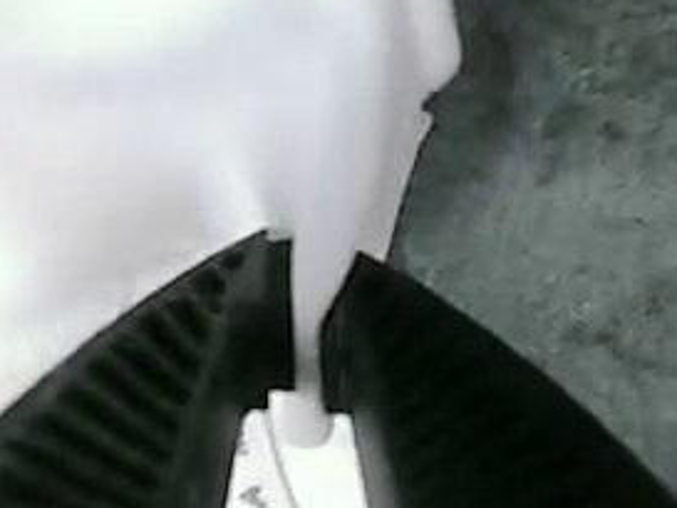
Is point (x=437, y=55) or point (x=638, y=278) the nearer one? Format: JSON Answer: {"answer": "point (x=437, y=55)"}
The white shirt at (x=48, y=8): less than 200mm from camera? Format: JSON Answer: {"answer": true}
Report the depth value at point (x=393, y=258). In mm, please. Roughly is fine. Format: JSON Answer: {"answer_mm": 143}
Please identify which of point (x=132, y=405) and point (x=159, y=234) is nearest the camera. Format: JSON Answer: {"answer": "point (x=132, y=405)"}
Please report the distance between the lens and point (x=425, y=53). In mm, please. Roughly is fine. Format: JSON Answer: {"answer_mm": 117}
What is the distance between the camera and point (x=75, y=105), in mm? Roughly is fine. Format: JSON Answer: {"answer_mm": 121}
